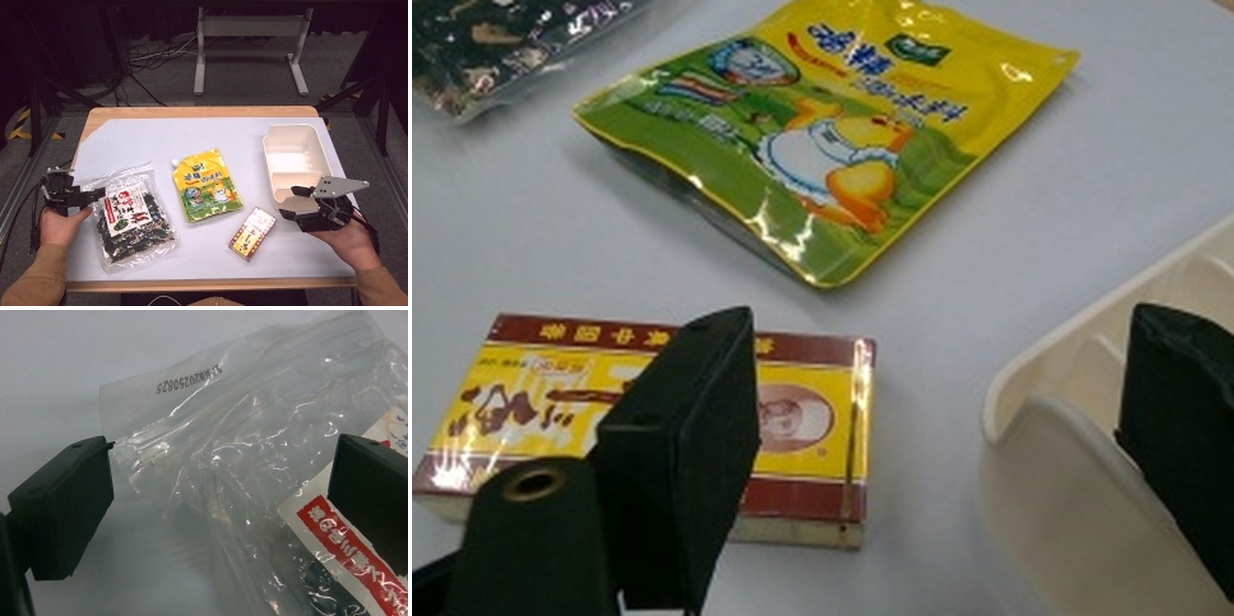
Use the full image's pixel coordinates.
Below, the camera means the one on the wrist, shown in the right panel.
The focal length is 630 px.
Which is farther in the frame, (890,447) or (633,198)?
(633,198)

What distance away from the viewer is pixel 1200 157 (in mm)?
286

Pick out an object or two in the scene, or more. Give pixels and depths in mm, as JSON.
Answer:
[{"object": "bag", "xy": [459, 12], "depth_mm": 314}, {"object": "pouch", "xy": [839, 117], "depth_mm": 271}]

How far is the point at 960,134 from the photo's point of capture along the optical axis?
276 mm

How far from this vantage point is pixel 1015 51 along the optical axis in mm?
322

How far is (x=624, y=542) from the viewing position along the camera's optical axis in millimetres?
72

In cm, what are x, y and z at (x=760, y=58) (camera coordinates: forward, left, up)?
(30.6, 2.9, 12.0)

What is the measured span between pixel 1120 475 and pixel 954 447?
0.118m

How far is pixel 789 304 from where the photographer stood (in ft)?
0.779

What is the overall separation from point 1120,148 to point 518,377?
269mm

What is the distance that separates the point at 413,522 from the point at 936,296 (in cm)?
18.0

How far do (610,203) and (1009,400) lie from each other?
0.618 ft

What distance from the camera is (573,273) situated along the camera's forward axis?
24.8 centimetres

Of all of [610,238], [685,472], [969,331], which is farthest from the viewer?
[610,238]

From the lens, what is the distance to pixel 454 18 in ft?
1.022

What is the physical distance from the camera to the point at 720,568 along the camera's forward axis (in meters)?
0.182

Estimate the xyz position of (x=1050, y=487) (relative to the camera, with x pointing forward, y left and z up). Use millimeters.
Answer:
(126, -47, -37)

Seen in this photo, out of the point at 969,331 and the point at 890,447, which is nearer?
the point at 890,447
